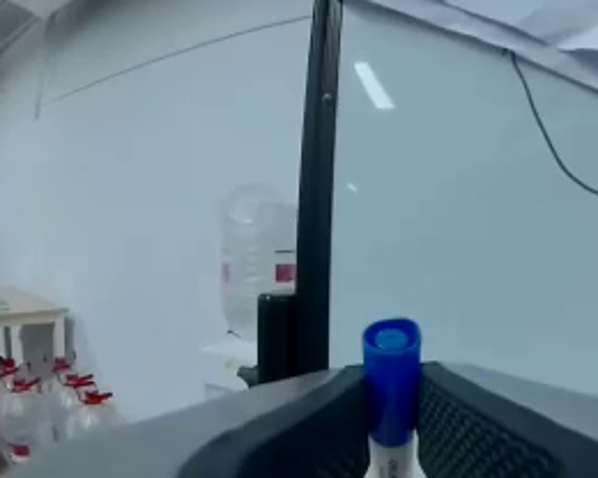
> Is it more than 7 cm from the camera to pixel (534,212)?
yes
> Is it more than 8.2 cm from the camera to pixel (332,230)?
yes
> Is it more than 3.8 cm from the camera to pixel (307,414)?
yes
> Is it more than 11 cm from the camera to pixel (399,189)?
yes
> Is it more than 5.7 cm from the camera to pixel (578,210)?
yes
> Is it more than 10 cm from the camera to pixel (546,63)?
yes
